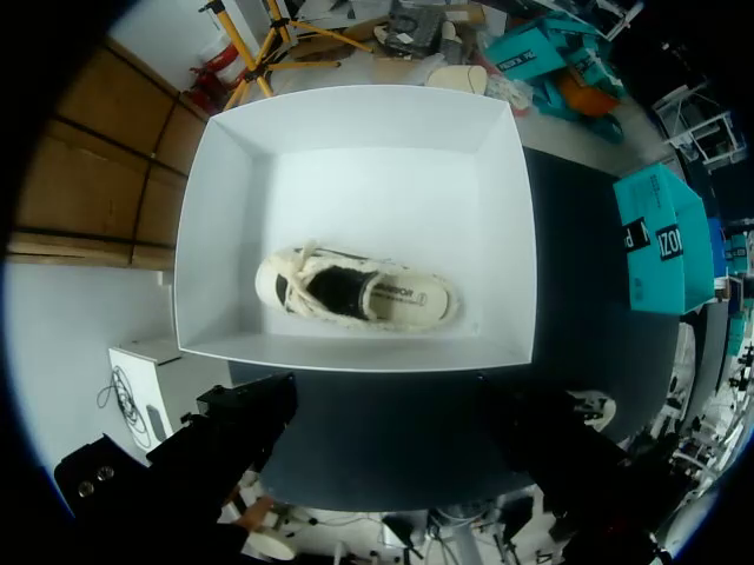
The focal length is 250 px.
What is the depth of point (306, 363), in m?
0.22
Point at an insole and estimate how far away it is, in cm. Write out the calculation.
Location: (404, 299)
Edge pixels: (406, 322), (412, 276)
Apparent size = √((412 − 406)² + (322 − 276)²) = 46 px
Physical size ≈ 6.0 cm
Distance from the camera = focal length × physical size ÷ apparent size = 250 × 6.0 ÷ 46 = 32.6 cm
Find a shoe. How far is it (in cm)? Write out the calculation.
Location: (310, 281)
Edge pixels: (347, 326), (365, 258)
Apparent size = √((365 − 347)² + (326 − 258)²) = 70 px
Physical size ≈ 7.6 cm
Distance from the camera = focal length × physical size ÷ apparent size = 250 × 7.6 ÷ 70 = 27.1 cm
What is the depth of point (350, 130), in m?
0.30
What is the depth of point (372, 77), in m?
1.07
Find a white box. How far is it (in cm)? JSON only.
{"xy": [409, 175], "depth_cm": 34.3}
